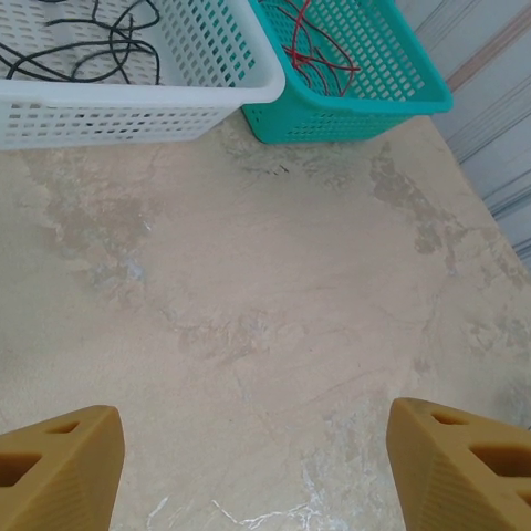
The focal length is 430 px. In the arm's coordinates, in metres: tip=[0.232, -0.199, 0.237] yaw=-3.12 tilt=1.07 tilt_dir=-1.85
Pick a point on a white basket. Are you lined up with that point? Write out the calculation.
White basket: at (221, 66)
Going straight down, the gripper lands at: (77, 480)
Error right in the picture: about 0.048 m
Error up in the picture: about 0.342 m
Picture right, in the arm's axes = (cos(yaw), sin(yaw)) = (cos(-3.12), sin(-3.12)) = (-1.000, -0.022)
Picture up, in the arm's axes = (-sin(yaw), cos(yaw)) = (0.022, -1.000)
Move = error right * picture right + error up * picture up = 0.048 * (-1.000, -0.022) + 0.342 * (0.022, -1.000) = (-0.040, -0.343) m
New position = tip + move = (0.232, -0.199) + (-0.040, -0.343) = (0.192, -0.542) m
Distance to move = sqrt((-0.040)^2 + (-0.343)^2) = 0.345 m
Lined up (within 0.02 m)? 0.345 >= 0.02, so no
